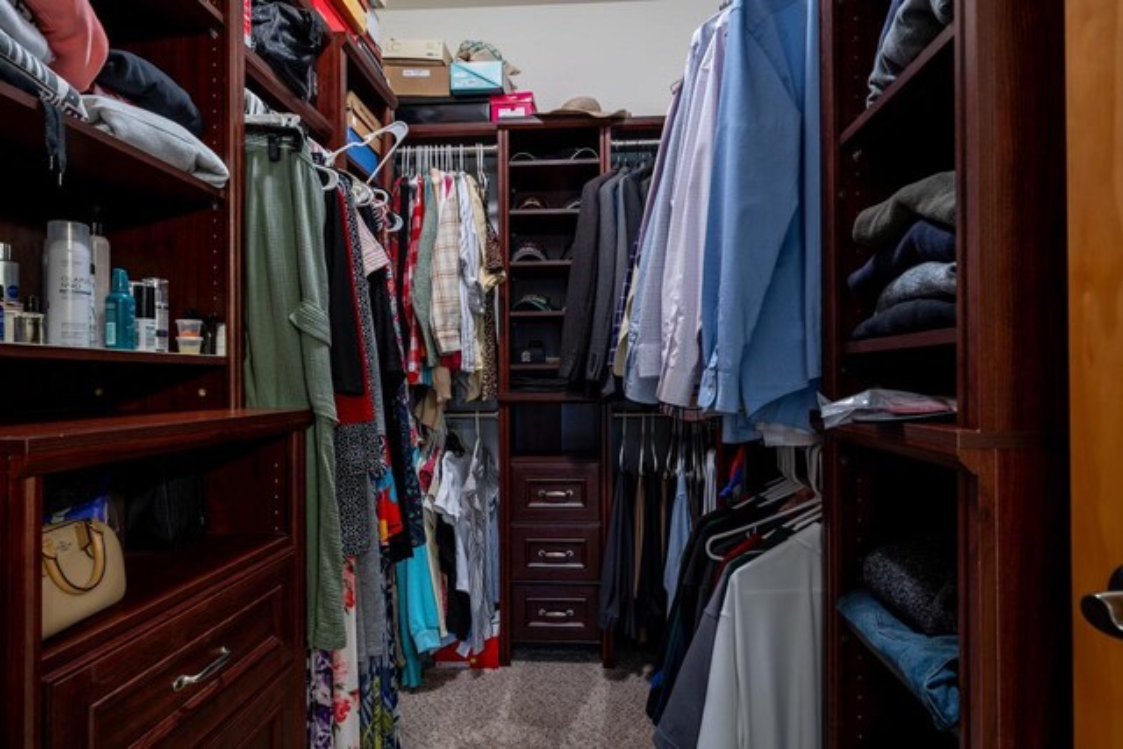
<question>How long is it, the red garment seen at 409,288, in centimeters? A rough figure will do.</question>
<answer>about 77 centimeters</answer>
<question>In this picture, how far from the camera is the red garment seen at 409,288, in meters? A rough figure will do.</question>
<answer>about 2.93 meters</answer>
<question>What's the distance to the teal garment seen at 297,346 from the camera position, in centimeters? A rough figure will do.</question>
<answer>about 181 centimeters</answer>
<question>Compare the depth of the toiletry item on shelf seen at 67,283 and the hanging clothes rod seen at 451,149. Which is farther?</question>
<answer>the hanging clothes rod</answer>
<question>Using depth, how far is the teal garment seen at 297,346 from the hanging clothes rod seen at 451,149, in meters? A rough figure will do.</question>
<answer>about 1.77 meters</answer>
